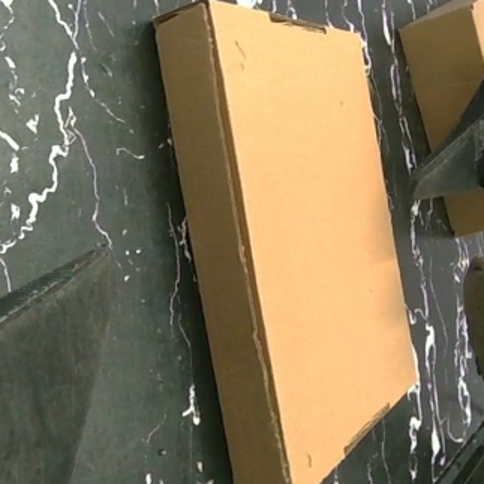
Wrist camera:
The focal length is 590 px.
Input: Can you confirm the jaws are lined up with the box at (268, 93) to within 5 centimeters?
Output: Yes.
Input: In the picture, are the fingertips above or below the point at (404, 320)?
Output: Above.
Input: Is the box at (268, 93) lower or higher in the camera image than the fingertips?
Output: Higher.
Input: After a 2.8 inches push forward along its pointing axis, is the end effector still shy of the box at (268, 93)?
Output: Yes.
